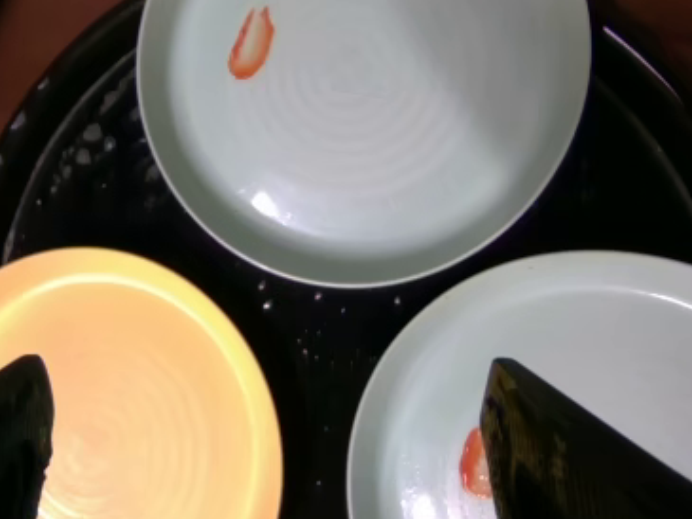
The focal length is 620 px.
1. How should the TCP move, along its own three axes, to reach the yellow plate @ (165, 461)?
left 0.044 m, down 0.159 m and forward 0.130 m
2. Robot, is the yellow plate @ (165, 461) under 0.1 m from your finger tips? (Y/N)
N
